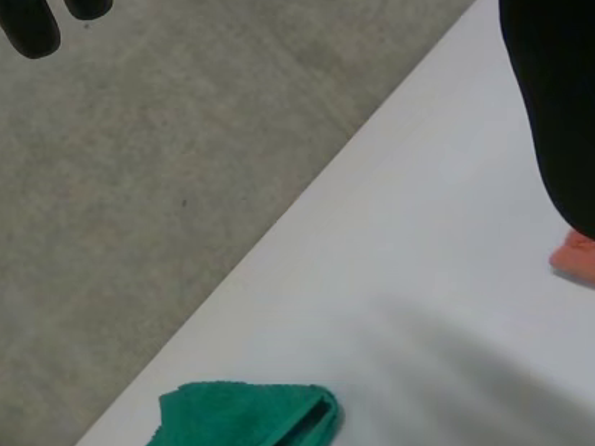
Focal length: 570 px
Operator: Which is closest to the camera between pixel (311, 79) and pixel (430, 278)? Reply in plain English.
Robot: For pixel (311, 79) versus pixel (430, 278), closer to the camera is pixel (430, 278).
Operator: Is it more than 20 inches from the camera to pixel (103, 251)? Yes or no?
Robot: yes
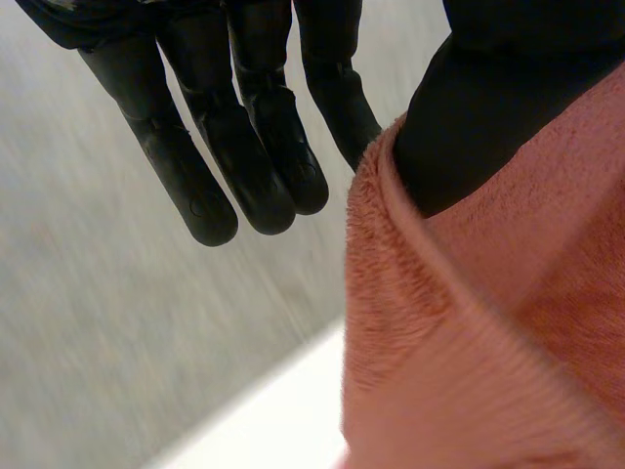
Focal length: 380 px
Operator: Which is closest to the camera between pixel (227, 286) and pixel (279, 408)? Reply in plain English.
Robot: For pixel (227, 286) versus pixel (279, 408), closer to the camera is pixel (279, 408).
Operator: Is it more than 16 inches from the camera to pixel (329, 258)? Yes or no?
Robot: yes
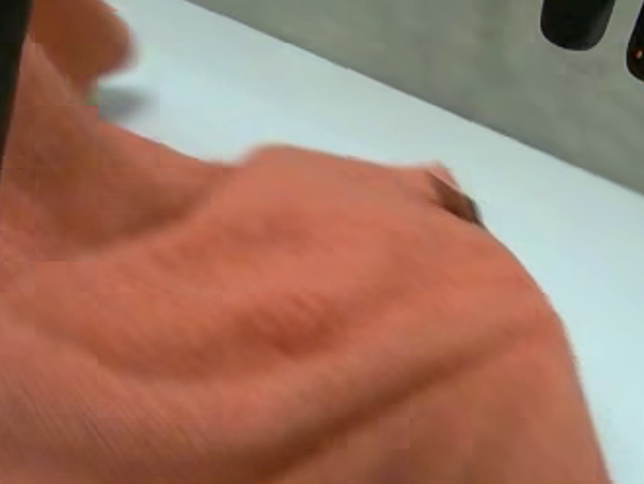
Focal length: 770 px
Operator: Which is closest to the camera between pixel (348, 18) and pixel (170, 61)? Reply in plain English.
Robot: For pixel (348, 18) versus pixel (170, 61), closer to the camera is pixel (170, 61).
Operator: Is it more than 40 inches from the camera to pixel (586, 354)? Yes or no?
Robot: no
